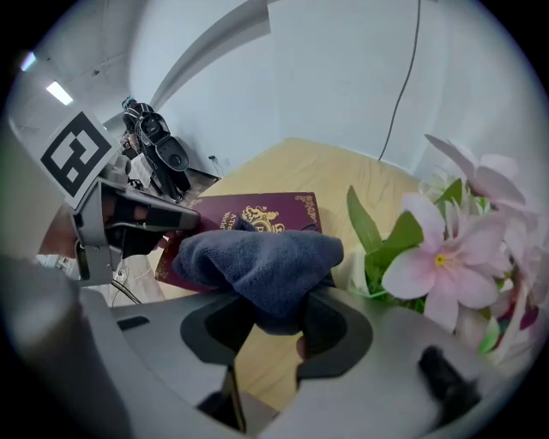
more distant: the spot at 210,213 or the spot at 163,223 ... the spot at 210,213
the spot at 208,145 z distance from camera ... 126 cm
deeper of the spot at 350,141 and the spot at 215,247 ... the spot at 350,141
the spot at 262,147 depth ... 88 cm
real distance the spot at 262,147 to the spot at 210,213 ... 87 cm
depth of the spot at 326,180 ... 29 cm
range the spot at 350,141 to the spot at 326,180 ... 37 cm
